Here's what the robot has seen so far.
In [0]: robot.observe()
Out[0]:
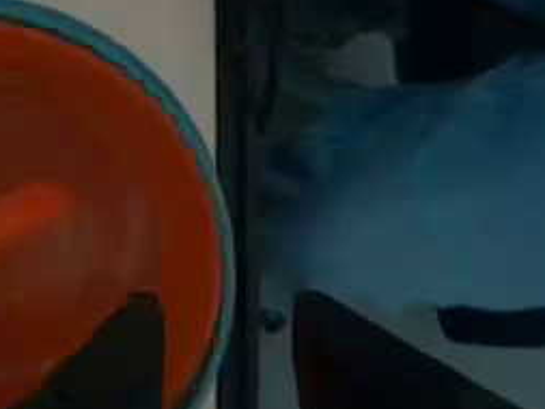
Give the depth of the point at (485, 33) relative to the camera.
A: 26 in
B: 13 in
A

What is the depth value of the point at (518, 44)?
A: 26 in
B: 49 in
A

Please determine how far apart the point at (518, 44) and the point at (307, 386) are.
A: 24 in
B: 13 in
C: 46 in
A

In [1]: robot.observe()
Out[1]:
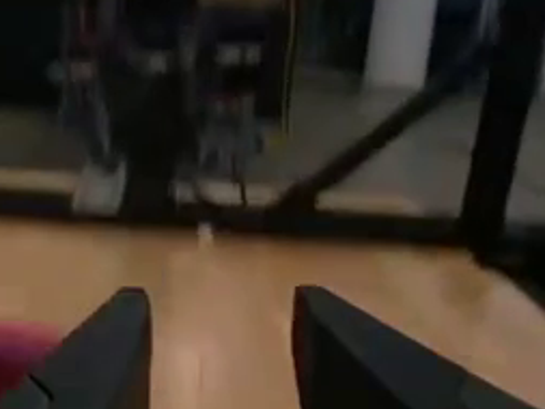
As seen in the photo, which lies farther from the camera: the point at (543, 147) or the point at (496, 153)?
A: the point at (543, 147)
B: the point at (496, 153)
A

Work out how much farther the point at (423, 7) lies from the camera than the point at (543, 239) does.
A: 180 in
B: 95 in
A

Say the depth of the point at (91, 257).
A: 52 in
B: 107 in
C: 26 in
C

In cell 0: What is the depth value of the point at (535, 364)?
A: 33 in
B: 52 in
B

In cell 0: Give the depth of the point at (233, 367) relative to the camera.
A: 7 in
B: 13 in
B

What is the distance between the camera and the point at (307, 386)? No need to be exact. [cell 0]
4 in

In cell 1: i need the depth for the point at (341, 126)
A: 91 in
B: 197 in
B

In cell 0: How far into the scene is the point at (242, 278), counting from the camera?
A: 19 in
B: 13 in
B

